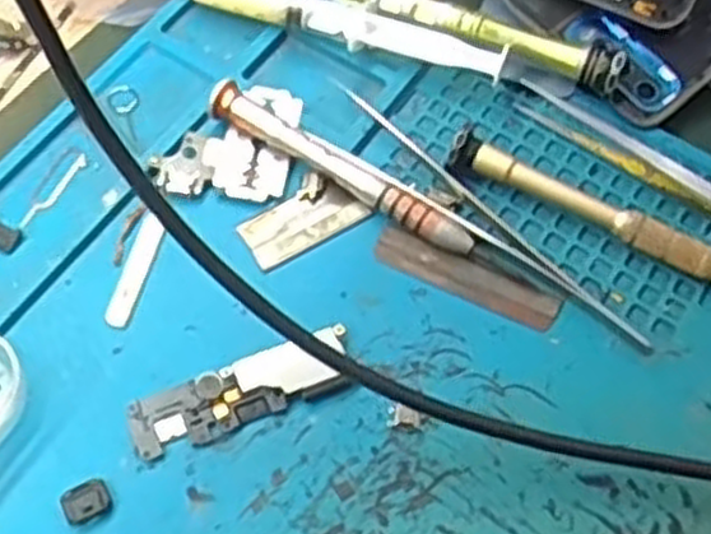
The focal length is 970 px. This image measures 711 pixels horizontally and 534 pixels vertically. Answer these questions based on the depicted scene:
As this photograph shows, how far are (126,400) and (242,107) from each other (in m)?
0.099

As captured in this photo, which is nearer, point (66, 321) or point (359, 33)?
point (66, 321)

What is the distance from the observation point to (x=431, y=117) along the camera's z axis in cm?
32.4

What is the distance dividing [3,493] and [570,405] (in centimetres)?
15.6

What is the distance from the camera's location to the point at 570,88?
326mm

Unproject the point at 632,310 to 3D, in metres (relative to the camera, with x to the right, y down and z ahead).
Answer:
(0.082, 0.013, 0.294)

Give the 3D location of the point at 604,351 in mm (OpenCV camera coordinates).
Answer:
(72, 24, 287)

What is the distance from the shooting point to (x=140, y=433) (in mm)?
265

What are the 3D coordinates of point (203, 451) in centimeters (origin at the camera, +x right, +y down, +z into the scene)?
(-4.1, 5.0, 26.5)

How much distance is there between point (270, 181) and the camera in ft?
1.000

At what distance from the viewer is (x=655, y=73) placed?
0.329 m

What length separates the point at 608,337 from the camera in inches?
11.32

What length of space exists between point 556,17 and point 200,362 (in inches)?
6.77

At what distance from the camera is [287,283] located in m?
0.291

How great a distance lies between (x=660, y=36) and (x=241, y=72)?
0.142 m

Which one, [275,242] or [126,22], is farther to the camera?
[126,22]

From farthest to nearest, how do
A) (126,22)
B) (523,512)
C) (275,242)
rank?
(126,22)
(275,242)
(523,512)

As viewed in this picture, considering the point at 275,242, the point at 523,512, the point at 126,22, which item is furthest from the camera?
the point at 126,22

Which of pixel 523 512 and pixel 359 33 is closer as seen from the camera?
pixel 523 512

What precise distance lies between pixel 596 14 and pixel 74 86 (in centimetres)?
19.6

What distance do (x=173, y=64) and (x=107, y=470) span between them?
0.140 metres

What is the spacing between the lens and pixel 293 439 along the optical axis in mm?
269

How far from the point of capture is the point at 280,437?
268 millimetres
